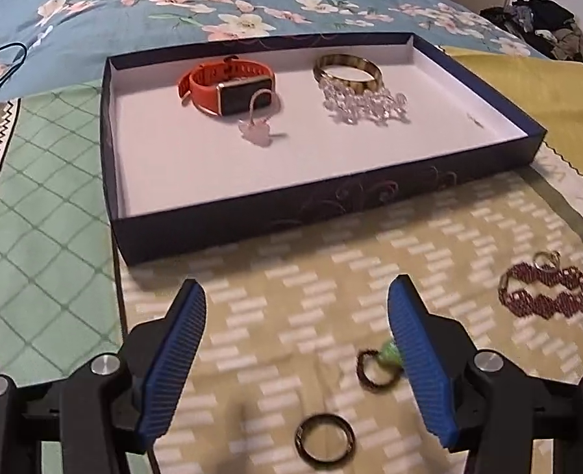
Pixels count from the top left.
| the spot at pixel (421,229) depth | 21.7 cm |
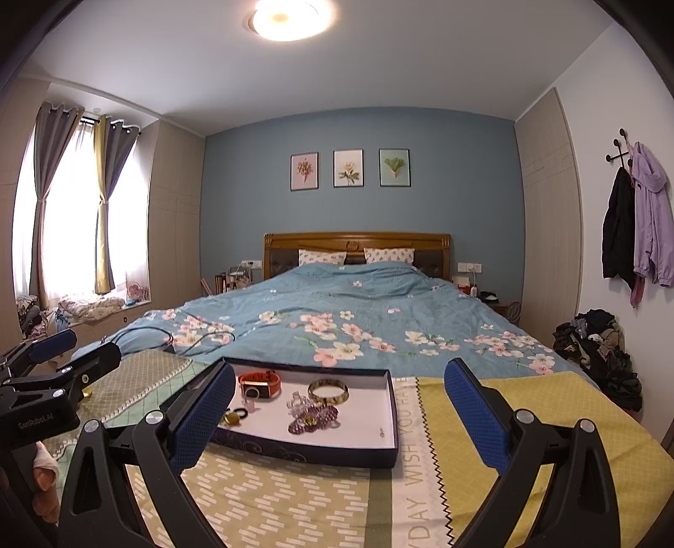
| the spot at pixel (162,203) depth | 209.8 cm |
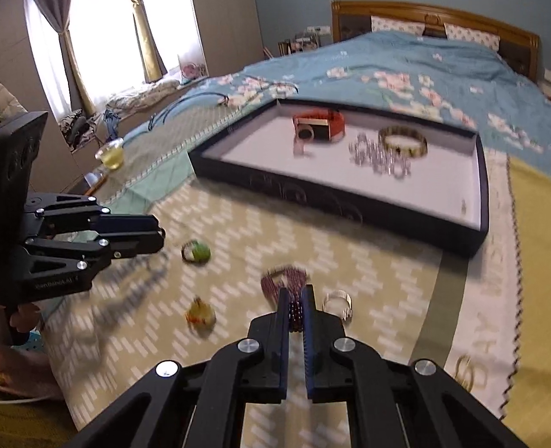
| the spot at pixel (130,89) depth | 194.5 cm |
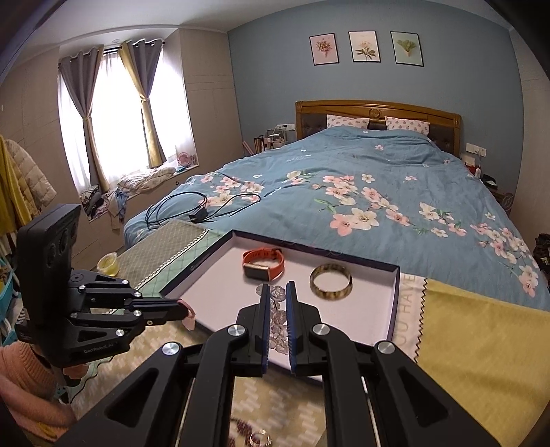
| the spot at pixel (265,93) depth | 222.6 cm |
